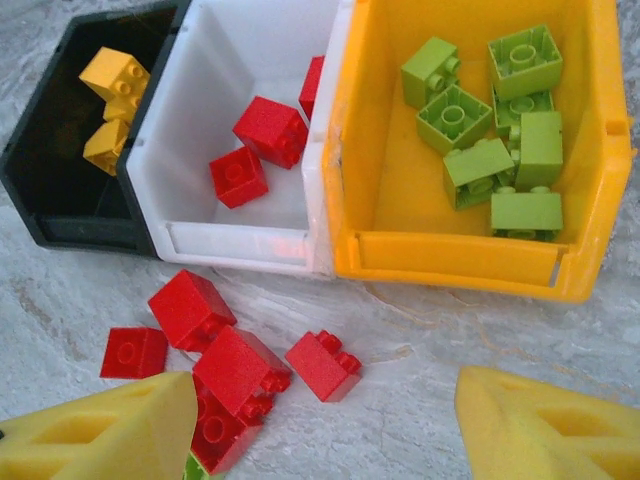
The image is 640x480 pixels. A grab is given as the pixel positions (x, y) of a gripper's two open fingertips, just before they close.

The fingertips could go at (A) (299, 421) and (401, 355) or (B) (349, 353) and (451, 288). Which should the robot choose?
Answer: A

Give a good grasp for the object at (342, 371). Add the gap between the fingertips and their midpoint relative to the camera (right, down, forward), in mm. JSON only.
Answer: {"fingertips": [[296, 328], [372, 407]], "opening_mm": 62, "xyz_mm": [6, 70, 218]}

